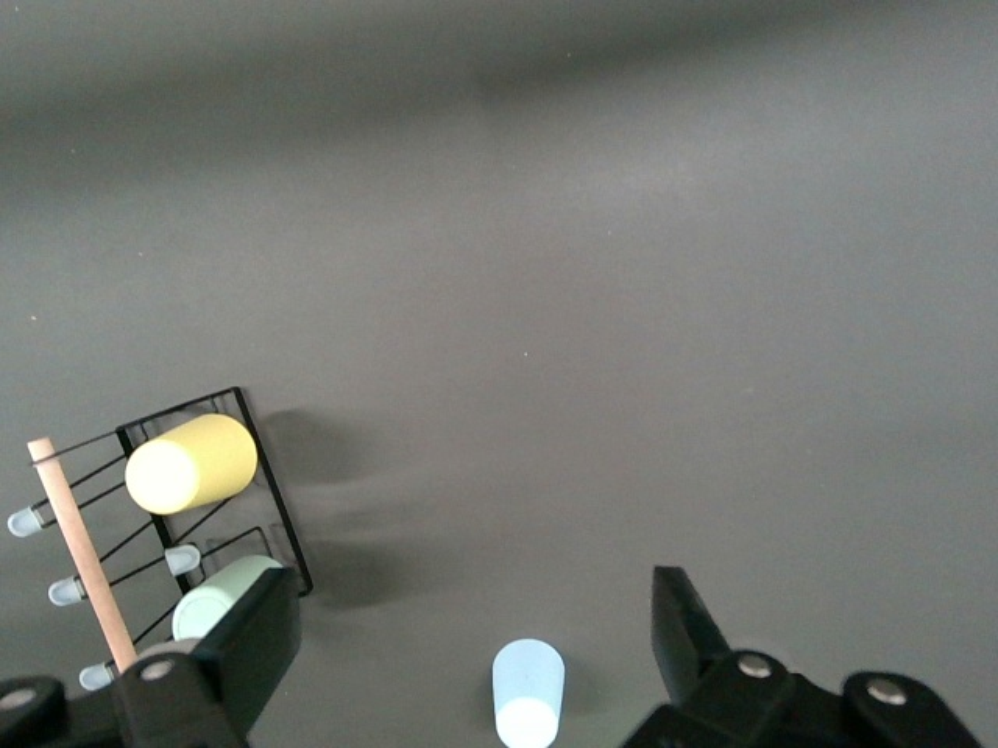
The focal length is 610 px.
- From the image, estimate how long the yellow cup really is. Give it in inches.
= 4.0
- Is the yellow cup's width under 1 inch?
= nope
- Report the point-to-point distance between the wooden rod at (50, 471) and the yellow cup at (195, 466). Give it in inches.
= 3.9
